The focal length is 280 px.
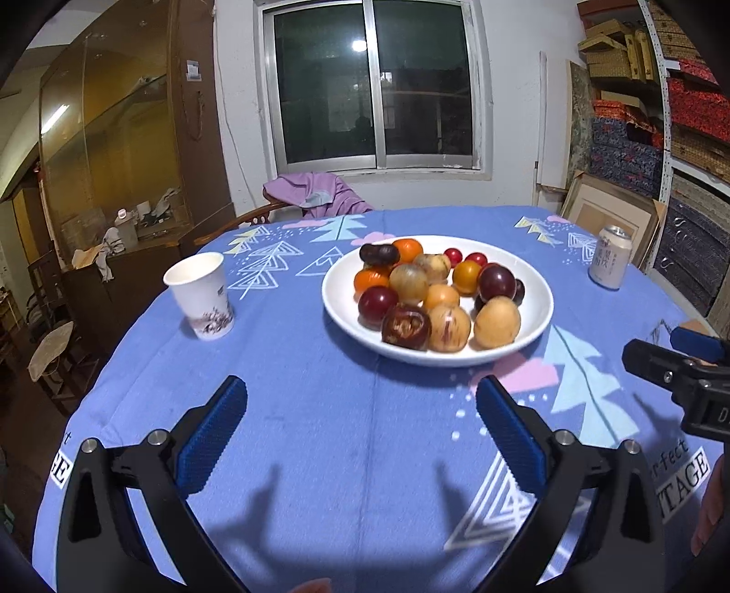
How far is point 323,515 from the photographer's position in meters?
0.138

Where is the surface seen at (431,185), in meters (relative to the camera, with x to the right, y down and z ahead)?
(0.364, -0.594, 1.331)

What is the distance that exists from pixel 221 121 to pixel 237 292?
4.175 ft

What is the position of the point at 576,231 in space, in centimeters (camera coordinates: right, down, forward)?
(48.8, -15.8, 48.4)

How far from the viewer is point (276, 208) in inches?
44.27

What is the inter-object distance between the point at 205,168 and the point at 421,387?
1.320m

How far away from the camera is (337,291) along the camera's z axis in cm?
31.6

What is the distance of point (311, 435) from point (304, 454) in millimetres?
17

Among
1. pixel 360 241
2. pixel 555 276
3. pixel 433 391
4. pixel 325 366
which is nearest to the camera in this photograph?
pixel 433 391

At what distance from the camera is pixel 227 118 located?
3.580 ft

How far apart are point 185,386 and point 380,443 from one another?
194mm

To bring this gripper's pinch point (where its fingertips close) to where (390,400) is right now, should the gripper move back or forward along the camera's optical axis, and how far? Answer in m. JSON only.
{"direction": "forward", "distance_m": 0.085}

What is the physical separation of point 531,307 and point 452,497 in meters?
0.218

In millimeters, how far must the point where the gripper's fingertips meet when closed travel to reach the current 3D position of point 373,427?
89

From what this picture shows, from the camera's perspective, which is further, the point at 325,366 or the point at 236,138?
the point at 236,138

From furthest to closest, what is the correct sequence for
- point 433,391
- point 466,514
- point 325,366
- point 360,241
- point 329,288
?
point 360,241 > point 329,288 > point 325,366 > point 433,391 > point 466,514

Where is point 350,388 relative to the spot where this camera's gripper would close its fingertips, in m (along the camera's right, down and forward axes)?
(-0.009, 0.039, 0.098)

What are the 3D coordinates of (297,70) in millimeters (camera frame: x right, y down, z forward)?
(-341, -1235, 1104)

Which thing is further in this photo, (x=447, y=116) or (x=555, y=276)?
(x=447, y=116)

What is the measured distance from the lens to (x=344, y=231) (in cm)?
53.1

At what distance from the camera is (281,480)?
0.524 feet

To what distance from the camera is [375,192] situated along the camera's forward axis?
1360 millimetres

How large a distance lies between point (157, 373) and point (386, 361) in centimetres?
24.7

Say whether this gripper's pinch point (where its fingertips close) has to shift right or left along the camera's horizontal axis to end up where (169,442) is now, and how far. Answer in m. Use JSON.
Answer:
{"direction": "left", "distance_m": 0.055}

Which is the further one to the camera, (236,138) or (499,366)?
(236,138)

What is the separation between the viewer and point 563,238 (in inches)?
18.24

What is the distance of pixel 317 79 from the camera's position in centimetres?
113.7
